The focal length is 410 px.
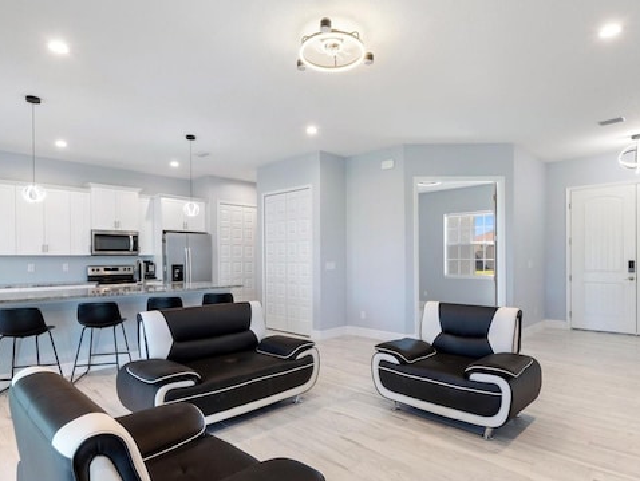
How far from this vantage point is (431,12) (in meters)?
2.75

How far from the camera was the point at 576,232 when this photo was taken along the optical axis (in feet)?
22.1

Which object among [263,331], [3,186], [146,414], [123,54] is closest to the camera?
[146,414]

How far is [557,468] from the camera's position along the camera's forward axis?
236 cm

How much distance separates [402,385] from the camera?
125 inches

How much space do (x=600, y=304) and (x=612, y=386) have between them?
10.5 feet

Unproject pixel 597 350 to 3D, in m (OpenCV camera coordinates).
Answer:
(3.67, 1.46, 5.22)

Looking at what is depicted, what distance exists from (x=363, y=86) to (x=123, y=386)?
10.7 feet

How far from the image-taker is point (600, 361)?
4.70 meters

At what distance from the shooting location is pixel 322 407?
11.1 ft

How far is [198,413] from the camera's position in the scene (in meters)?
2.02

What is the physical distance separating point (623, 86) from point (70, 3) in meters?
4.57

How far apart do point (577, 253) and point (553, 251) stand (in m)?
0.36

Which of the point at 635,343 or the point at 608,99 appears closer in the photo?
the point at 608,99

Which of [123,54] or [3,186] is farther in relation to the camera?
[3,186]

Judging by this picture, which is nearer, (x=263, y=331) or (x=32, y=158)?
(x=263, y=331)

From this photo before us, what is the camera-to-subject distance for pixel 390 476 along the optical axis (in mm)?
2300

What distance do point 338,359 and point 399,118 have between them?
296cm

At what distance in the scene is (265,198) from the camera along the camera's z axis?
7185 millimetres

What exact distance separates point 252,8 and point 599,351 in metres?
5.58

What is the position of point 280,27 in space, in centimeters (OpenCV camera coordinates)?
(-27, -146, 292)

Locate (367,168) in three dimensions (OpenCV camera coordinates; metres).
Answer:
(0.74, -1.10, 6.39)

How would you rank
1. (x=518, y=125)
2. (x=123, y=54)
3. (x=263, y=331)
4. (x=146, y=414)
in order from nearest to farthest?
1. (x=146, y=414)
2. (x=123, y=54)
3. (x=263, y=331)
4. (x=518, y=125)
